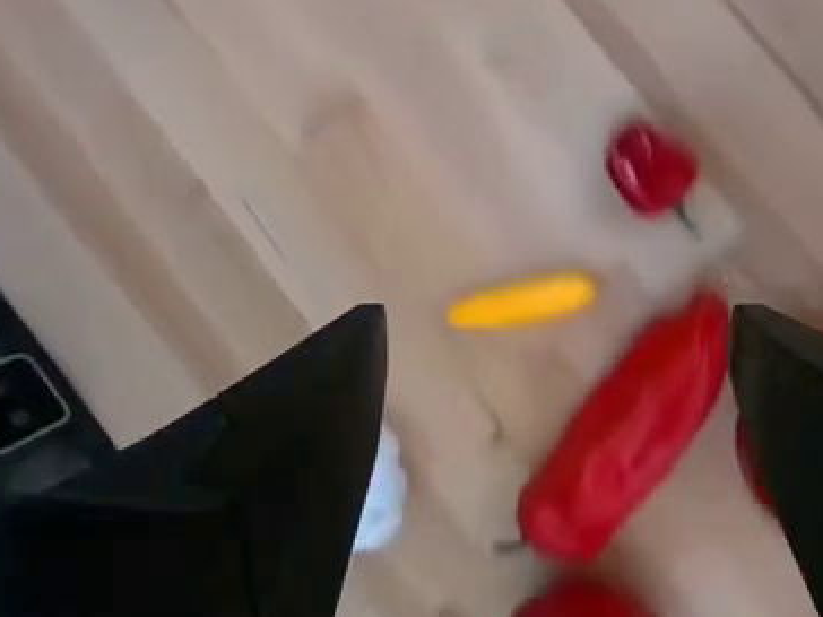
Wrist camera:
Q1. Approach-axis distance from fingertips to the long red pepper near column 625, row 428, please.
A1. 0.127m

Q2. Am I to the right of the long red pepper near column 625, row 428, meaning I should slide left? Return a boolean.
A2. false

